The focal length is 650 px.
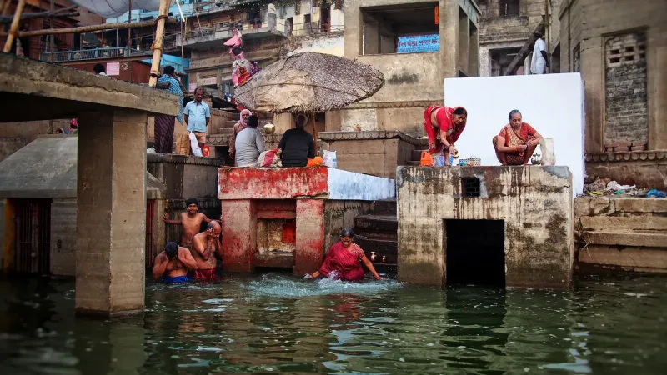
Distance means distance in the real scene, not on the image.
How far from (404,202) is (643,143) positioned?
6893 mm

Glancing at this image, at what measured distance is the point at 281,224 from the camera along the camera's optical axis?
11078 mm

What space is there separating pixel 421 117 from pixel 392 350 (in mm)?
12213

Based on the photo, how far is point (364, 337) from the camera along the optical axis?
652 cm

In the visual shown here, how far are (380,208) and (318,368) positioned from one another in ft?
25.5

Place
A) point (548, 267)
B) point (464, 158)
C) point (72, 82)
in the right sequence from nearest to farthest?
point (72, 82) < point (548, 267) < point (464, 158)

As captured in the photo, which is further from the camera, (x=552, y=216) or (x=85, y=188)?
(x=552, y=216)

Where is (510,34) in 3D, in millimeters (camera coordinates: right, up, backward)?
(7697, 6647, -28281)

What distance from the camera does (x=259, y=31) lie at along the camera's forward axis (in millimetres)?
34500

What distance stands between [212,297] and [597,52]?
10.2 m

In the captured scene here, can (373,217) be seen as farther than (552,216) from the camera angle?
Yes

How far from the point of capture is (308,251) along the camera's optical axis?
1048 cm

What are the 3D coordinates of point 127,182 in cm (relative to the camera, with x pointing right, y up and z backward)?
(-221, 6, -700)

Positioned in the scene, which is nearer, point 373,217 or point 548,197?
point 548,197

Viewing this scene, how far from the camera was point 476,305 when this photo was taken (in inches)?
324

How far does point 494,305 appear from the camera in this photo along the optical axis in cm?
817

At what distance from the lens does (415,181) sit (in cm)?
952

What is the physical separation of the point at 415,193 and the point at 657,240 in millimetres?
4123

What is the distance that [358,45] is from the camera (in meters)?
18.3

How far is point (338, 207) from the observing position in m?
11.1

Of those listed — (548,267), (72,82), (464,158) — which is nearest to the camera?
(72,82)

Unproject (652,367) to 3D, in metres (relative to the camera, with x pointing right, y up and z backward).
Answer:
(2.70, -1.52, -5.50)

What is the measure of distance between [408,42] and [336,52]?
25.8 ft
